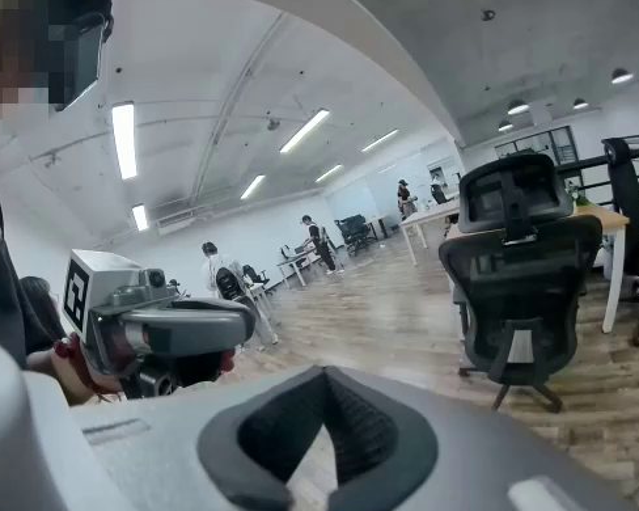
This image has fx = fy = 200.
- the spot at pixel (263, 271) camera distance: 571.9 cm.
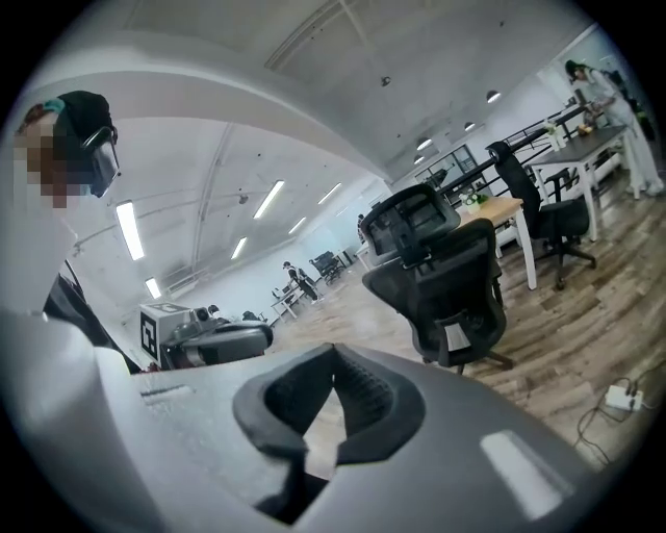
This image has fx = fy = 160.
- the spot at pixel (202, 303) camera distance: 425.0 cm.
